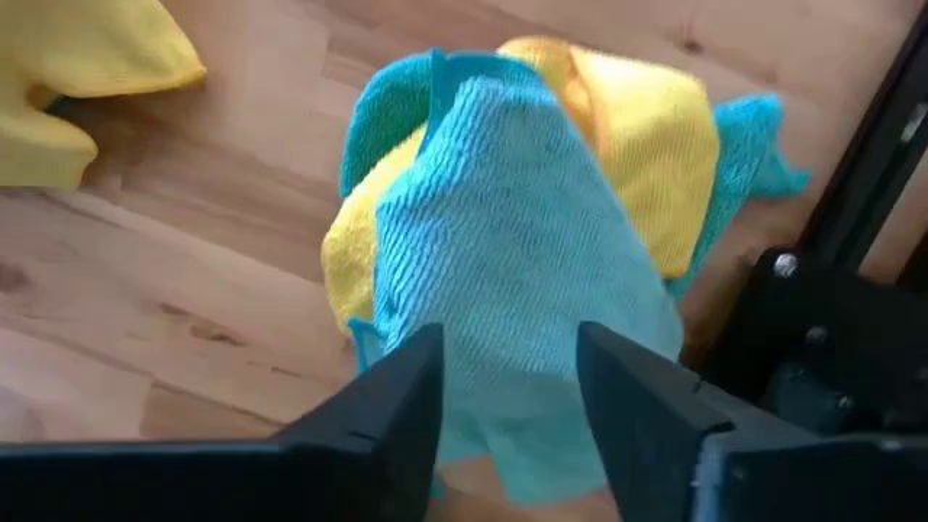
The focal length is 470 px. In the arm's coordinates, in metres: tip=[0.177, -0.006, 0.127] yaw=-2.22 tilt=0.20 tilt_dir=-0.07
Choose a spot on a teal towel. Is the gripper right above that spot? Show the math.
Teal towel: pixel (506, 248)
Where the gripper would land: (520, 292)
Error right in the image ≈ -0.004 m
Error up in the image ≈ 0.014 m
Image right, in the arm's axes = (cos(yaw), sin(yaw)) = (cos(-2.22), sin(-2.22)) = (-0.605, -0.797)
Image up, in the arm's axes = (-sin(yaw), cos(yaw)) = (0.797, -0.605)
Move = error right · image right + error up · image up = -0.004 · (-0.605, -0.797) + 0.014 · (0.797, -0.605) = (0.014, -0.005) m
Goal = tip + move = (0.177, -0.006) + (0.014, -0.005) = (0.191, -0.011) m
Length of the move = √(0.014² + (-0.005)²) = 0.015 m
Lined up (within 0.02 m)? 0.015 < 0.02, so yes
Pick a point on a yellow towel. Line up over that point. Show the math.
Yellow towel: pixel (637, 118)
Where the gripper would land: (520, 292)
Error right in the image ≈ 0.043 m
Error up in the image ≈ 0.059 m
Image right, in the arm's axes = (cos(yaw), sin(yaw)) = (cos(-2.22), sin(-2.22)) = (-0.605, -0.797)
Image up, in the arm's axes = (-sin(yaw), cos(yaw)) = (0.797, -0.605)
Move = error right · image right + error up · image up = 0.043 · (-0.605, -0.797) + 0.059 · (0.797, -0.605) = (0.021, -0.070) m
Goal = tip + move = (0.177, -0.006) + (0.021, -0.070) = (0.198, -0.076) m
Length of the move = √(0.021² + (-0.070)²) = 0.073 m
Lined up already (within 0.02 m)? 0.073 ≥ 0.02, so no
